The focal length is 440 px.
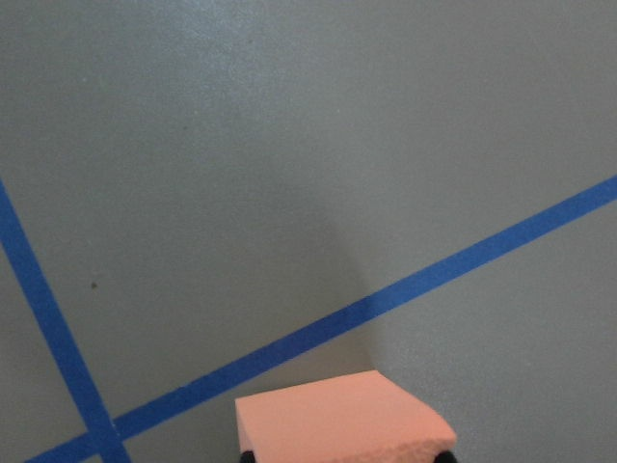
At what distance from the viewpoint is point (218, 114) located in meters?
0.19

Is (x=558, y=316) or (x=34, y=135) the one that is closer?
(x=34, y=135)

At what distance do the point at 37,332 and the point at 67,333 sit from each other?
12 millimetres

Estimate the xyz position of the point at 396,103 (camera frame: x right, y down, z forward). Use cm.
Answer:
(3.9, -5.6, 19.6)

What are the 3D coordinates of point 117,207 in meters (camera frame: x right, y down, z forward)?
(-0.079, -0.009, 0.184)

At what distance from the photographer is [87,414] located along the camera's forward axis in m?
0.18

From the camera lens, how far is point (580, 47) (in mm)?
205

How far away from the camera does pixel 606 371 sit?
0.20 metres

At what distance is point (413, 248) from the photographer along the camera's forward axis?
0.20m

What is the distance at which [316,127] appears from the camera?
0.19 metres

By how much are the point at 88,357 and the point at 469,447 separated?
0.551 ft

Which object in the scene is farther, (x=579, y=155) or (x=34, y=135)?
(x=579, y=155)

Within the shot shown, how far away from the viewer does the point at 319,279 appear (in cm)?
19.2

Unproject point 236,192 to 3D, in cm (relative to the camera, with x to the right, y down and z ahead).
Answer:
(-3.1, -1.6, 18.9)

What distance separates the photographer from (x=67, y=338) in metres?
0.18

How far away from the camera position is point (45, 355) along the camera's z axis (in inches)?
7.10

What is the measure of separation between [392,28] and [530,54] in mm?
65

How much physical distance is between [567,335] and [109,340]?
0.20 meters

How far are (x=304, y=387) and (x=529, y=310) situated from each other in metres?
0.11

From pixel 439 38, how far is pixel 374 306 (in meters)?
0.12
